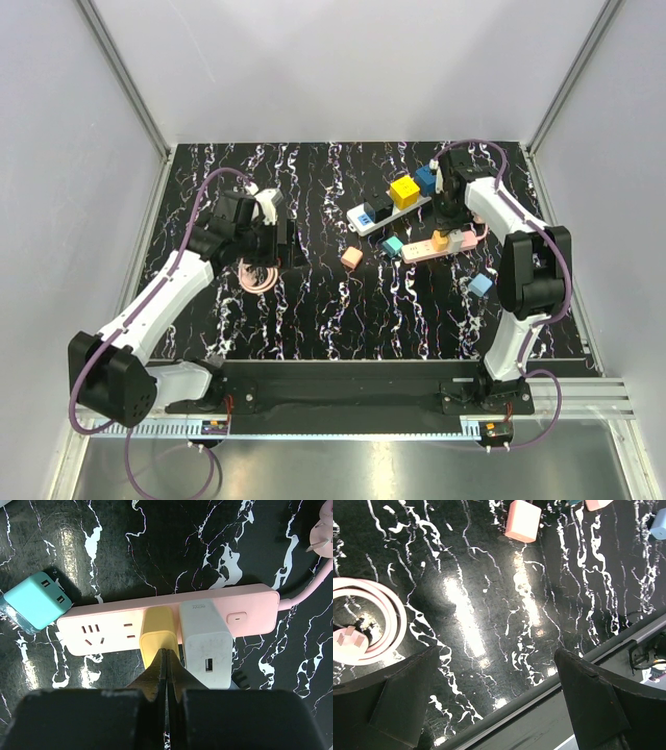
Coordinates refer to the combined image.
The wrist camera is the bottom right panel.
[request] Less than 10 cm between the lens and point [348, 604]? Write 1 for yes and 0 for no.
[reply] 0
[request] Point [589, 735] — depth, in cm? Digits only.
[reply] 10
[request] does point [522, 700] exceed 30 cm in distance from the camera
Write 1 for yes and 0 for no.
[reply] 1
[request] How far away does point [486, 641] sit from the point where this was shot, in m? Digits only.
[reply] 0.31
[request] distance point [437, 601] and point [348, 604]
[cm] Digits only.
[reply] 10
